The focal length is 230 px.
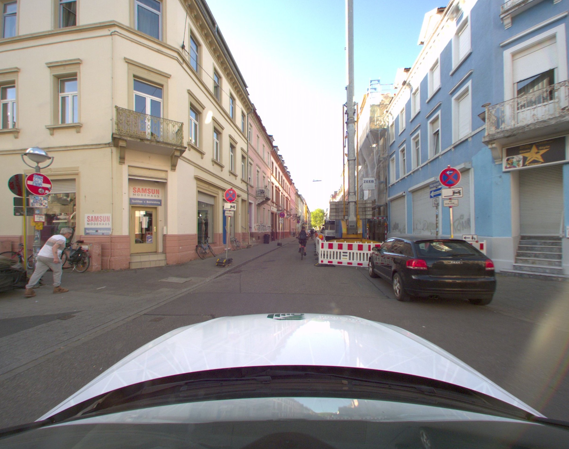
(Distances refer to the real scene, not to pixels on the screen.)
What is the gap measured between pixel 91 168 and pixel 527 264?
1549 cm

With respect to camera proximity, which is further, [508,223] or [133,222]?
[133,222]

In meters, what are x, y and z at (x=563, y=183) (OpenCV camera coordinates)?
(8.10, -1.18, 6.66)

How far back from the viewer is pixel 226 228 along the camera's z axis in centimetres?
1536

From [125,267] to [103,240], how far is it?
4.14 feet

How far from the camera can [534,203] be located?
793 centimetres

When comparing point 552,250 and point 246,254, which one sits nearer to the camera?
point 552,250

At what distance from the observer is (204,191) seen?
12.1m

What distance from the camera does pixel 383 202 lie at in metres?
21.1

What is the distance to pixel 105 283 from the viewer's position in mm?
6448

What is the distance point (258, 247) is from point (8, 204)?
13340 mm

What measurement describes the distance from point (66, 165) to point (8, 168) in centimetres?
290

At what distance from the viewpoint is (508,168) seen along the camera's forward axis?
24.6 ft

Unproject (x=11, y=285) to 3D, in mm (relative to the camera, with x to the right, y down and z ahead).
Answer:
(-6293, 1385, 5140)

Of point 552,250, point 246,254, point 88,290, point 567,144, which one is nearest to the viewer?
point 88,290

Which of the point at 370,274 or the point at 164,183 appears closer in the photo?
the point at 370,274

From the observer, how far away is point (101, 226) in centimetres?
847

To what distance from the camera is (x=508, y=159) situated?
750cm

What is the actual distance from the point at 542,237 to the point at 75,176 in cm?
1692

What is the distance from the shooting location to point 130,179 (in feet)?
30.8

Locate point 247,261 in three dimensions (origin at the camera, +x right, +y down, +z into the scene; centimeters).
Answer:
(-192, 188, 1177)

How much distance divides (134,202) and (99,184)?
1315mm

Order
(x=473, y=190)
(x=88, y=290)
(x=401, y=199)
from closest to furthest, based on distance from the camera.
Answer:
(x=88, y=290) < (x=473, y=190) < (x=401, y=199)
